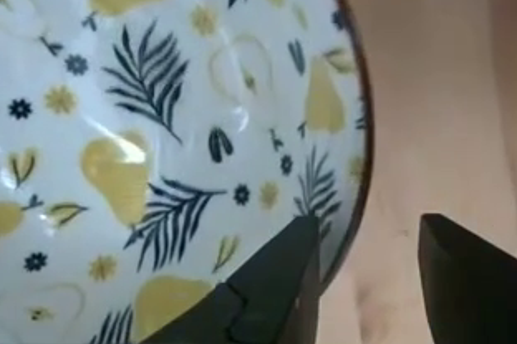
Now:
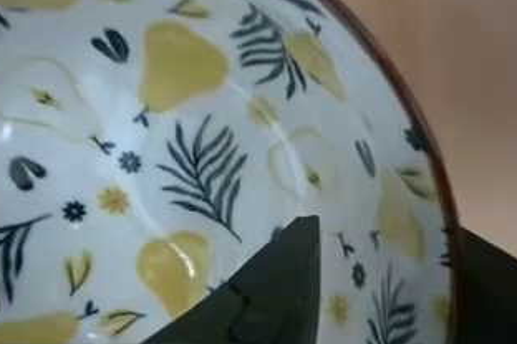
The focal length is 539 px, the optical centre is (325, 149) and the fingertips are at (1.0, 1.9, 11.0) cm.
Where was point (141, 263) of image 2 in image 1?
[85, 161]
